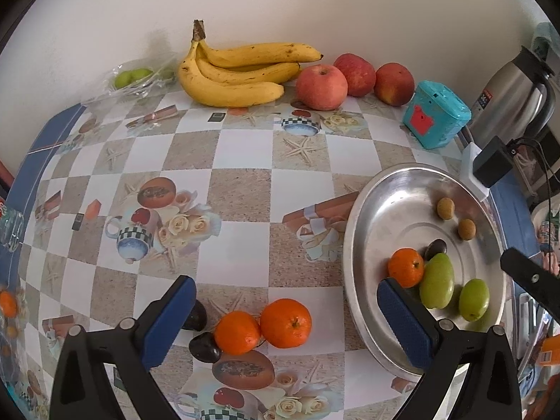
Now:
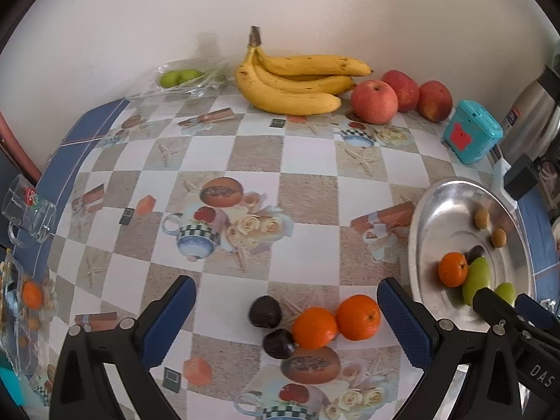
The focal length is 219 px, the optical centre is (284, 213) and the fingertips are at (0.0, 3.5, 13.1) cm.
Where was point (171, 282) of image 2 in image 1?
[114, 284]
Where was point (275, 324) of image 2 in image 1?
[200, 327]
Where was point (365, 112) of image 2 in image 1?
[310, 98]
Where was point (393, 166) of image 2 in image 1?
[338, 154]
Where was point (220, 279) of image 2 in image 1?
[153, 281]
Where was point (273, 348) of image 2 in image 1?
[199, 352]
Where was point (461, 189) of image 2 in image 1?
[418, 176]
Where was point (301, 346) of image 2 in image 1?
[224, 351]
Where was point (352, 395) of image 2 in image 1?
[290, 403]
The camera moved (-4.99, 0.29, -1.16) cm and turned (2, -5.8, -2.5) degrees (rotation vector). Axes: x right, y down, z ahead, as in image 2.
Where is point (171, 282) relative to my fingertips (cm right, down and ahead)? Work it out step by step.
Same point in image 1: (114, 284)
Lens distortion: too large to triangulate
Depth ≈ 19.5 cm
Right of the camera ≈ -11.6 cm
Down from the camera ≈ 7.1 cm
Offset = (right, down, depth) − fingertips = (-11.6, 7.1, 19.5) − (0.0, 3.5, 13.1) = (-11.6, 3.6, 6.4) cm
Between the fingers? no
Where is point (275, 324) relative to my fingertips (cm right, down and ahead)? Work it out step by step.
Same point in image 1: (200, 327)
Lens distortion: too large to triangulate
Depth ≈ 16.3 cm
Right of the camera ≈ -0.8 cm
Down from the camera ≈ 9.1 cm
Offset = (right, down, depth) − fingertips = (-0.8, 9.1, 16.3) − (0.0, 3.5, 13.1) = (-0.8, 5.6, 3.2) cm
Between the fingers? no
